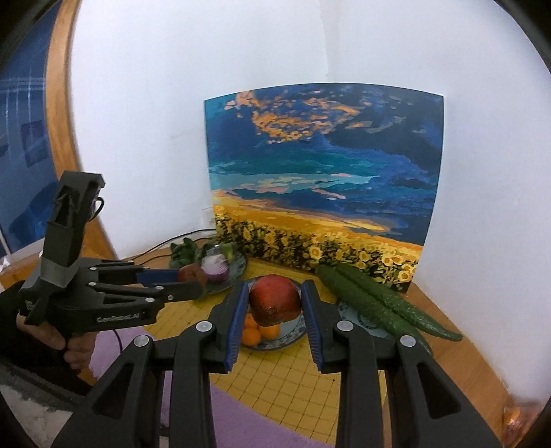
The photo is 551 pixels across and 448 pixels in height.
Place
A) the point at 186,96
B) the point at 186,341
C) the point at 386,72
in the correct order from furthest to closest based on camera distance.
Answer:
the point at 186,96 > the point at 386,72 > the point at 186,341

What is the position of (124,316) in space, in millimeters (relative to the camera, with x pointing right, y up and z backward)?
(-103, -58, -108)

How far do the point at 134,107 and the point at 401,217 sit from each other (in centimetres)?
65.2

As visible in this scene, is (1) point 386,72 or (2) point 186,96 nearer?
(1) point 386,72

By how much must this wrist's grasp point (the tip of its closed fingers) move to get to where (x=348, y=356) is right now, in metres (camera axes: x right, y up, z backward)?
(0.024, -0.008, 0.067)

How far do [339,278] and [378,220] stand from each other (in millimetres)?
129

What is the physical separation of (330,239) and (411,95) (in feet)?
1.03

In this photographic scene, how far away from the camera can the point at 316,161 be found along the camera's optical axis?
0.36 m

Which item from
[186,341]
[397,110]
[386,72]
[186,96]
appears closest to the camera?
[186,341]

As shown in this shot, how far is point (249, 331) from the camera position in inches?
12.22

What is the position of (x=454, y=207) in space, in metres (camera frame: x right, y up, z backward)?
(0.301, 0.040, -0.264)

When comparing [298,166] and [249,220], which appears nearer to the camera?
[298,166]

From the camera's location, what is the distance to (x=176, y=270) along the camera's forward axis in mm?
212

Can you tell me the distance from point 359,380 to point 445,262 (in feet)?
1.27

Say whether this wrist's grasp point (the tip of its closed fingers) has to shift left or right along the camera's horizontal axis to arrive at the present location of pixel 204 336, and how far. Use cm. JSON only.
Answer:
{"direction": "left", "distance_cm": 2.9}

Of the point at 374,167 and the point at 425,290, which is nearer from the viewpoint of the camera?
the point at 374,167

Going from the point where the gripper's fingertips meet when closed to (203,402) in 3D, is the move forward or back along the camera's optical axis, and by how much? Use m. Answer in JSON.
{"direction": "back", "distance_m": 0.086}

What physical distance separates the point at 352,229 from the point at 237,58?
0.51 metres

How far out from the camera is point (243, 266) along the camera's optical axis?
0.48 meters

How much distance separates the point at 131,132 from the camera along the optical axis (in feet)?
1.34

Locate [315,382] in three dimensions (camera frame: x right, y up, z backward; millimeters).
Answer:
(60, -228, -257)

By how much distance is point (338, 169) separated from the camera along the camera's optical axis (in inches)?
13.90

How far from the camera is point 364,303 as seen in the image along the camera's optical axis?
32.1cm

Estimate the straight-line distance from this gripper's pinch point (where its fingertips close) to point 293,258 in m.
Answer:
0.35

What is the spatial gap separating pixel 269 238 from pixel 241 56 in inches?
19.04

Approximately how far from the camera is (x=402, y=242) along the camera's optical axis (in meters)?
0.35

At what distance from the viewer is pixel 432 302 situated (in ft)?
1.13
